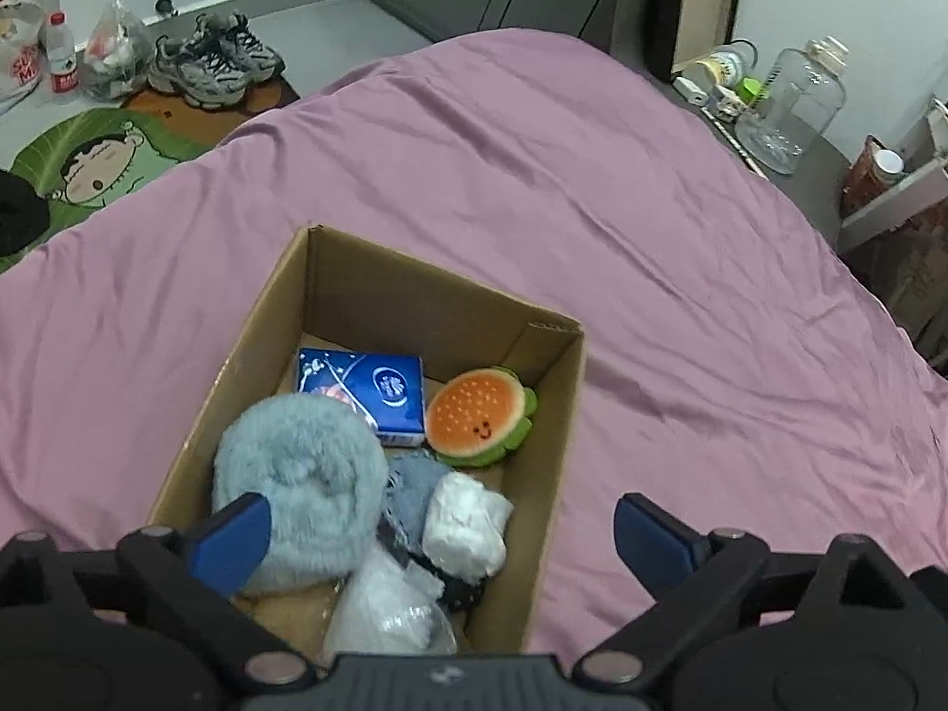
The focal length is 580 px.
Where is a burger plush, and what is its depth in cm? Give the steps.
Location: (480, 416)
Opposite edges: (430, 448), (525, 388)
Size in the image = sqrt((525 - 430)**2 + (448 - 388)**2) = 112 px
Actual size ~ 6.0 cm
Distance from the camera = focal length * actual size / size in the image = 580 * 6.0 / 112 = 31.1 cm
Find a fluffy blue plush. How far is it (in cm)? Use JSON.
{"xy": [297, 466], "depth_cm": 23.5}
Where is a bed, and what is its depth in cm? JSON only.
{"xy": [683, 251], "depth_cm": 48.5}
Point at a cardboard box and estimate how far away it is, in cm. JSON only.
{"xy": [559, 436], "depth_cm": 25.8}
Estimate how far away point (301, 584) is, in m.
0.236
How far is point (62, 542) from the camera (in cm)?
24.0
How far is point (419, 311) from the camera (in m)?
0.305
